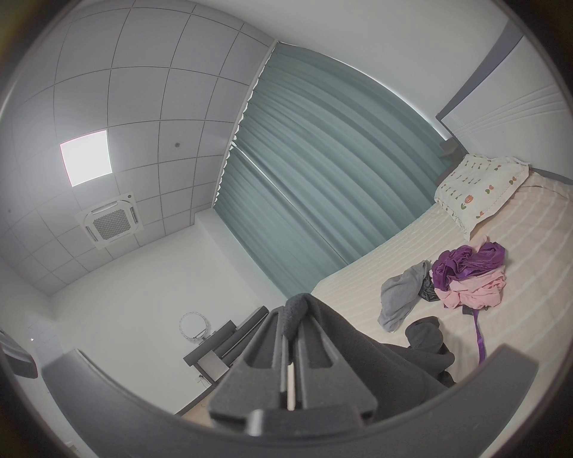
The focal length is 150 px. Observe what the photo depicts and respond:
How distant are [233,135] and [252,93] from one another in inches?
28.41

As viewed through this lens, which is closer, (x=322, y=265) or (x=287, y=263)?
(x=322, y=265)

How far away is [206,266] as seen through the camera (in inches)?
113.60

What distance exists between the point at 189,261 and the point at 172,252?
419 mm

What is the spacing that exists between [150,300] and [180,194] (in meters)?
1.979

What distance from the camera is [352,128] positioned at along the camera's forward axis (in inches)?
51.08

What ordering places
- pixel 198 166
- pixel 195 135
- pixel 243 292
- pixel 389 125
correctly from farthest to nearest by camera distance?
1. pixel 243 292
2. pixel 198 166
3. pixel 195 135
4. pixel 389 125

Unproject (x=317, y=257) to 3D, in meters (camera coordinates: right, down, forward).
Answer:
(0.451, 0.395, 2.144)

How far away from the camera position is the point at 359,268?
4.083 feet

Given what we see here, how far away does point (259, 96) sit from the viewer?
5.565 ft

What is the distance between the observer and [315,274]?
7.521 feet

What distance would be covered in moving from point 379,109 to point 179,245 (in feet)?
12.702

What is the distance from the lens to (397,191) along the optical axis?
1282mm

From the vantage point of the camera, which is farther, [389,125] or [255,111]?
[255,111]

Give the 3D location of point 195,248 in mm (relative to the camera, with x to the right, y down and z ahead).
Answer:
(-1926, 415, 2981)

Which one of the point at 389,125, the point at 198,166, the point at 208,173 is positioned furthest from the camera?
the point at 208,173

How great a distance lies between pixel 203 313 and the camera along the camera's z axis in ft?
7.822

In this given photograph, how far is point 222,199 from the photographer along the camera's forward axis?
303.5 centimetres

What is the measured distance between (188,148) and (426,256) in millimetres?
2733

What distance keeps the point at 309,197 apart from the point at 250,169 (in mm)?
1065

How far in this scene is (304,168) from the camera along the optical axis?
1.773 m

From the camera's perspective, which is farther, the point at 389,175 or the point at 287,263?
the point at 287,263

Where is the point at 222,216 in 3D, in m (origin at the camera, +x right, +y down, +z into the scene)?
(-1.393, -0.290, 3.250)
